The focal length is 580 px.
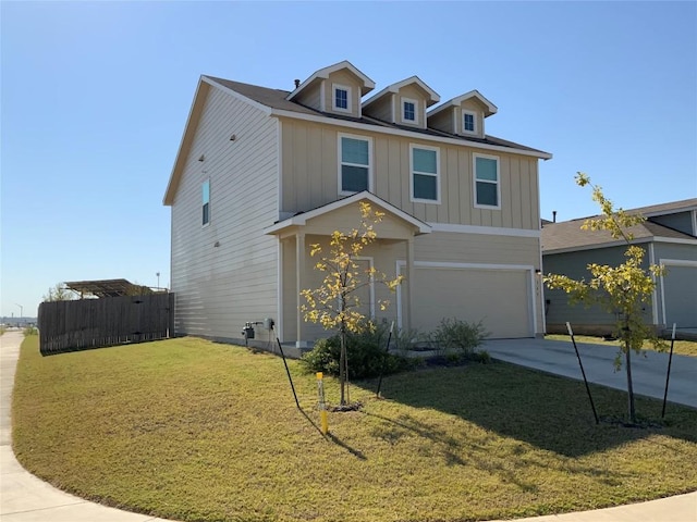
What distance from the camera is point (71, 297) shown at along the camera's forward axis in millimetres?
40938

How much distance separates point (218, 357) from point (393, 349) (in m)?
4.44

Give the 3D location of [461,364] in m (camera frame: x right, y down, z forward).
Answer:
(2.24, 2.06, 11.60)

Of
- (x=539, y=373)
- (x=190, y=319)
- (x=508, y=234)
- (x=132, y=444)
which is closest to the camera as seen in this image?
(x=132, y=444)

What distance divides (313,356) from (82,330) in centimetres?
1403

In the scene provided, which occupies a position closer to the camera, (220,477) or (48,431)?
(220,477)

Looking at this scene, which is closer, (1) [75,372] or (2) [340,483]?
(2) [340,483]

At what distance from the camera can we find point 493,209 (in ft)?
57.7

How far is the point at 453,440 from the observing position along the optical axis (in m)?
7.16

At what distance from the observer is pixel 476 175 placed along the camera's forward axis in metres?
17.4

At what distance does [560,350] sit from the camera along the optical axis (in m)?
14.3

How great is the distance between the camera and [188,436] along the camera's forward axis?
7.58 meters

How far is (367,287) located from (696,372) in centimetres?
749

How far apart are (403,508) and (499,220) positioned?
13421 mm

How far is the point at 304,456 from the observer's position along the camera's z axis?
6.69 m

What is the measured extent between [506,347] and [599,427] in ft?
23.7

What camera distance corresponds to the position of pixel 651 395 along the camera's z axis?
971 cm

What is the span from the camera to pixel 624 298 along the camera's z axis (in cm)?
822

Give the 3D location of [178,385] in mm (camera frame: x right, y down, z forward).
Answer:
(-3115, 2279, 10680)

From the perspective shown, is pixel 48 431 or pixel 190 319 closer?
pixel 48 431

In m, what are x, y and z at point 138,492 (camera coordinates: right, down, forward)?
(-2.10, 2.32, 5.85)

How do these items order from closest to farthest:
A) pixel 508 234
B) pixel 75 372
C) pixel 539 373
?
pixel 539 373, pixel 75 372, pixel 508 234

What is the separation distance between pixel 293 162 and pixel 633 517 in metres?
11.2
